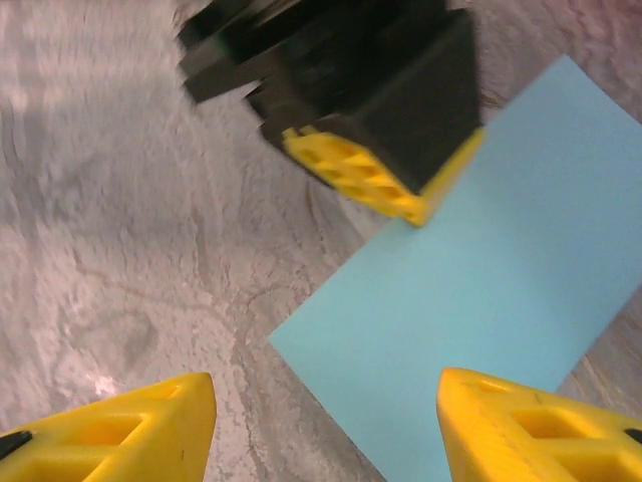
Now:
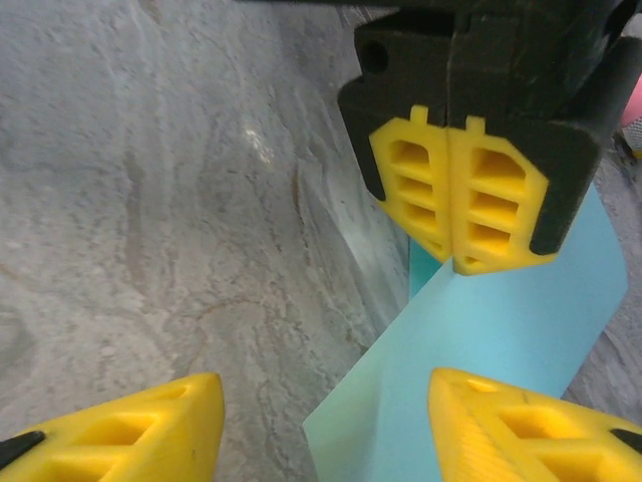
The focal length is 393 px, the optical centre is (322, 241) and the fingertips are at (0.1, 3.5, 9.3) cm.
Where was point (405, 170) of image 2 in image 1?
[322, 166]
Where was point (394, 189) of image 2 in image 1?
[331, 180]
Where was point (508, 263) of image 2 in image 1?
[420, 208]
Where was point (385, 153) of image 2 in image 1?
[305, 159]
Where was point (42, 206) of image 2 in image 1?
[152, 253]
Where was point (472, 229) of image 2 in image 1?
[382, 191]
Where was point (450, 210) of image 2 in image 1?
[360, 183]
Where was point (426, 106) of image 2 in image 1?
[290, 128]
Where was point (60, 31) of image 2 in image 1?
[149, 148]
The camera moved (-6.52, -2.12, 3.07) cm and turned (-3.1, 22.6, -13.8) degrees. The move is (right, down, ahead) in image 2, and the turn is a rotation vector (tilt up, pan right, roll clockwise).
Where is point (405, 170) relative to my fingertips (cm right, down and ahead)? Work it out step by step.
Same point in image 1: (322, 166)
Lens distortion: small
Without the rotation = (322, 166) rotated by (3.1, -22.6, 13.8) degrees = (182, 120)
Shift in x = 182 - 405 = -223 px
Pixels from centre = 182 - 322 = -140 px
Depth = (focal length × move right - pixels from centre × move ahead) / shift = (393 × (-6.52) - (-140) × 3.07) / (-223) = (-2562.36 - (-429.8)) / (-223) = -2132.56 / (-223) = 9.6 cm
Right of the camera = (x - centre x) × depth / focal length = (405 - 322) × 9.6 / 393 = 2.0 cm
Down from the camera = (y - centre y) × depth / focal length = (170 - 241) × 9.6 / 393 = -1.7 cm
From the fingertips = (right, down, depth) - fingertips = (2.0, -1.7, 9.6) - (0.1, 3.5, 9.3) = (1.9, -5.2, 0.3) cm
Between the fingers? no
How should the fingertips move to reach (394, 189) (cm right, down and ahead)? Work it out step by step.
Same point in image 1: (331, 180)
Lens distortion: small
Without the rotation = (331, 180) rotated by (3.1, -22.6, 13.8) degrees = (189, 138)
Shift in x = 189 - 394 = -205 px
Pixels from centre = 189 - 322 = -133 px
Depth = (focal length × move right - pixels from centre × move ahead) / shift = (393 × (-6.52) - (-133) × 3.07) / (-205) = (-2562.36 - (-408.31)) / (-205) = -2154.05 / (-205) = 10.5 cm
Right of the camera = (x - centre x) × depth / focal length = (394 - 322) × 10.5 / 393 = 1.9 cm
Down from the camera = (y - centre y) × depth / focal length = (189 - 241) × 10.5 / 393 = -1.4 cm
From the fingertips = (right, down, depth) - fingertips = (1.9, -1.4, 10.5) - (0.1, 3.5, 9.3) = (1.8, -4.9, 1.2) cm
Between the fingers? no
